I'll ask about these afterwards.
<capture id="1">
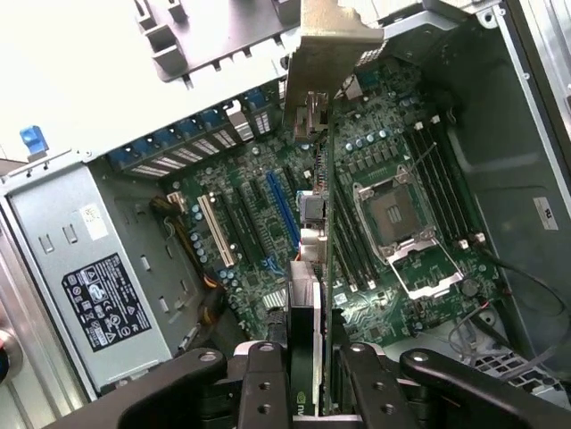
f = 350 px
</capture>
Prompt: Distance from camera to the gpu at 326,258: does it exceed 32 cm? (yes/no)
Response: No.

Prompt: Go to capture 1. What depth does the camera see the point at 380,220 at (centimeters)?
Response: 40.6

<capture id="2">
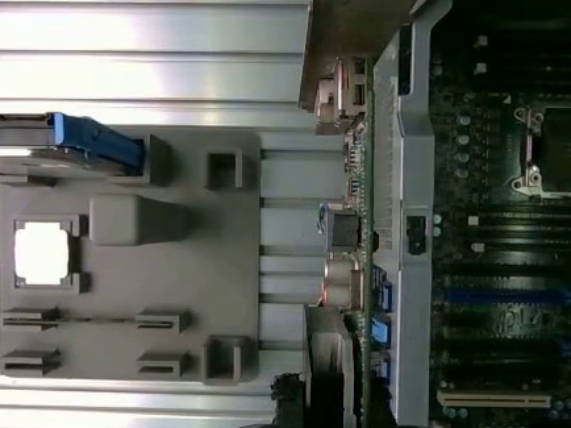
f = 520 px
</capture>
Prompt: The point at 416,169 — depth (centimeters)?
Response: 25.8

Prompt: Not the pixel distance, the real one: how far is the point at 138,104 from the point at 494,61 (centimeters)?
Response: 28.6

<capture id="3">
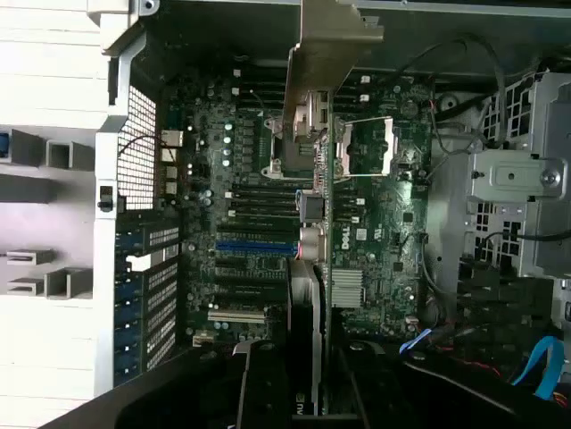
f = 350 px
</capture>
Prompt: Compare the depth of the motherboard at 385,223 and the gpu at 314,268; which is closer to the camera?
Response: gpu

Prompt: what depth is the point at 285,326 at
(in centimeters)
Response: 12.6

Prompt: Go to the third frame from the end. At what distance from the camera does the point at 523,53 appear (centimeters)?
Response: 25.3

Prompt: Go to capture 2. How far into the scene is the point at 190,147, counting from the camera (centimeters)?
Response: 43.1

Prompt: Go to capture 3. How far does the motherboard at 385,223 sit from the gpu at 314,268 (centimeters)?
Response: 28.4

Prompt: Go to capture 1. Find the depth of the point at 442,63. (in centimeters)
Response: 34.7

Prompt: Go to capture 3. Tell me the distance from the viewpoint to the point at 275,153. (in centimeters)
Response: 40.3

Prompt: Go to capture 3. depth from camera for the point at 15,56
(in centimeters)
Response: 42.6

